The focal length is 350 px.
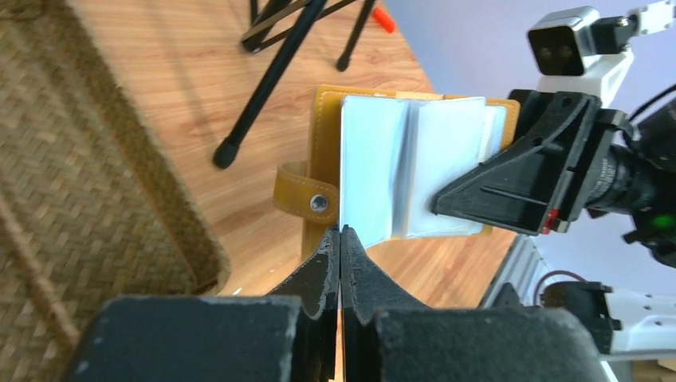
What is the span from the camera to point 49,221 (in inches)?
8.68

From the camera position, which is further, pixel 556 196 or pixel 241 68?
pixel 241 68

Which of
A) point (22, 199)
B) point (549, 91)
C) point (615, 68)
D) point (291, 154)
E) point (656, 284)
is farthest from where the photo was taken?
point (656, 284)

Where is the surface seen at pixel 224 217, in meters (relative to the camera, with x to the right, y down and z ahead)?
(-0.106, 0.021, 0.304)

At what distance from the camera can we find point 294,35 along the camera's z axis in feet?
0.868

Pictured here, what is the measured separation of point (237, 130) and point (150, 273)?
0.132 metres

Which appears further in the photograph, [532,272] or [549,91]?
[532,272]

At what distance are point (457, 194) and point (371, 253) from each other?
0.197 meters

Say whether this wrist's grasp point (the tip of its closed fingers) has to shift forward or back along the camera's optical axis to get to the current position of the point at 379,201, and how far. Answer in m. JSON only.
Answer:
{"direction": "forward", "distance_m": 0.056}

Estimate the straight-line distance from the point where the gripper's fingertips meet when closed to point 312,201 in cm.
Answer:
3.3

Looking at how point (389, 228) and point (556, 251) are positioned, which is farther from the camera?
point (556, 251)

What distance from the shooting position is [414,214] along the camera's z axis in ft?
0.739

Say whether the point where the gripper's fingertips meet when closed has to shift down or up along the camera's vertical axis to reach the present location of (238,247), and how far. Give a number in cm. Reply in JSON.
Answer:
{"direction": "down", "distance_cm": 3.0}

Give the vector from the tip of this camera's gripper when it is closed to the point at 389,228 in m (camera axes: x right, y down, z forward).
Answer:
(0.030, 0.005, 0.074)

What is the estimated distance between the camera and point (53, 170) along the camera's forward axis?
0.763ft

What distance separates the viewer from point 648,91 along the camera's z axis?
55.9 centimetres

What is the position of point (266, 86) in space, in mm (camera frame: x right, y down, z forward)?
(-64, -89, 282)

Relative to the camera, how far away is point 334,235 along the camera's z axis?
0.129m

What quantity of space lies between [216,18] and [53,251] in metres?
0.296

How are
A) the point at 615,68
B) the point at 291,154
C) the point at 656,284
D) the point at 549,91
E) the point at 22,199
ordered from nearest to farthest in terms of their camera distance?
the point at 22,199 → the point at 615,68 → the point at 549,91 → the point at 291,154 → the point at 656,284

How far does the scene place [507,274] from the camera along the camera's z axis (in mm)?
606

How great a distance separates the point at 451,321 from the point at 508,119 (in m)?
0.234

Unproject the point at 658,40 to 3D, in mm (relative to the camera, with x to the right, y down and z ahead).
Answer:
(493, -241, 535)

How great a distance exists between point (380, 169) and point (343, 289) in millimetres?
120

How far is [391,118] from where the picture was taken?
0.628 ft

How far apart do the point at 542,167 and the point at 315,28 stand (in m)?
0.405

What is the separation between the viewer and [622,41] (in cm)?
23.2
